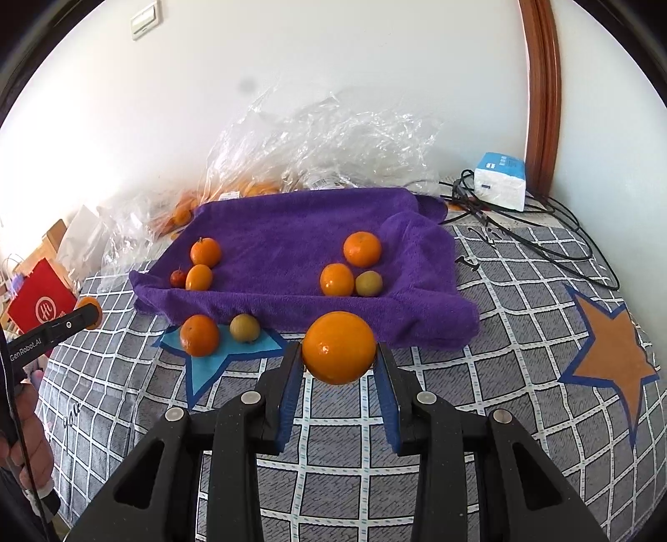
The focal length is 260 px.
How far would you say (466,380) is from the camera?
0.547 ft

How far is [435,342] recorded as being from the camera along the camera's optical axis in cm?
18.9

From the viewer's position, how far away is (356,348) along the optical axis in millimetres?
105

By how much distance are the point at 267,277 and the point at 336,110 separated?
0.325 meters

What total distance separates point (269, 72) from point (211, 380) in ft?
1.641

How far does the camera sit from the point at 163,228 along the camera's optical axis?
387 mm

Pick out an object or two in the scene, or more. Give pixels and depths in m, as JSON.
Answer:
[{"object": "purple towel", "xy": [291, 225], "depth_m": 0.354}, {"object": "small red fruit", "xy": [178, 277], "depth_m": 0.278}, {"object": "greenish fruit", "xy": [245, 327], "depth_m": 0.214}]

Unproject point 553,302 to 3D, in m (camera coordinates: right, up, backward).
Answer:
(0.221, -0.020, -0.195)

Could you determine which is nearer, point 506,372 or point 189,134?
point 506,372

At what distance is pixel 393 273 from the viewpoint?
246mm

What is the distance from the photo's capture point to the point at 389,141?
14.33 inches

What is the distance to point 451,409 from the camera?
0.226 feet

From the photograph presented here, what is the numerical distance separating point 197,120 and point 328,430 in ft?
1.905

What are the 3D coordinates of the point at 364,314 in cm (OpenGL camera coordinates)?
(1.9, -2.3, -19.3)

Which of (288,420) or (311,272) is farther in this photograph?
(311,272)

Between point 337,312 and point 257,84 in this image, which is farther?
point 257,84

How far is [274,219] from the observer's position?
14.57 inches

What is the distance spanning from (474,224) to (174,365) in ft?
1.311
